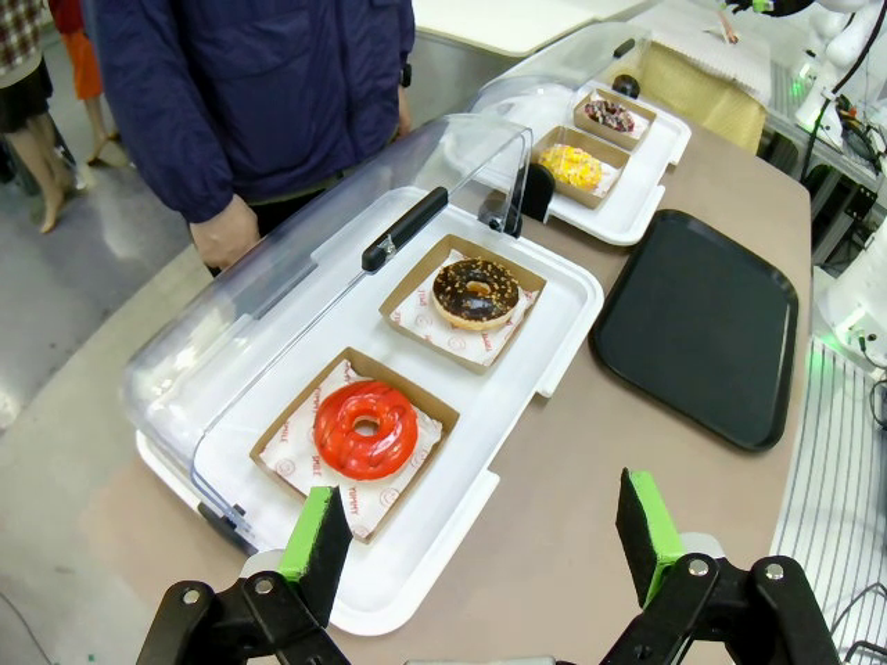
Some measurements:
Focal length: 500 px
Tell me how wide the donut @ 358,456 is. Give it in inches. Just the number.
3.5

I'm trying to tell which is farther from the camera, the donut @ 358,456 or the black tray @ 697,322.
black tray

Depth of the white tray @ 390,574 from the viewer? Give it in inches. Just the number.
15.0

